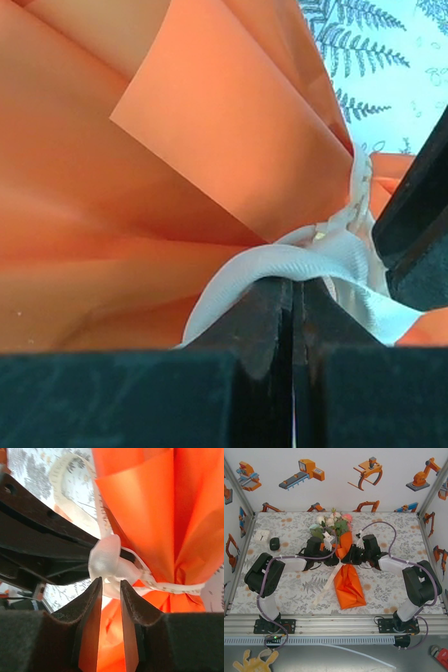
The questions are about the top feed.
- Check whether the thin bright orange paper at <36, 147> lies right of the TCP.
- no
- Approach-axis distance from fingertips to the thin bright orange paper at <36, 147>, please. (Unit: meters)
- 0.007 meters ahead.
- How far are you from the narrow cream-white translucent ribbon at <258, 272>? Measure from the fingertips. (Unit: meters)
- 0.030 meters.
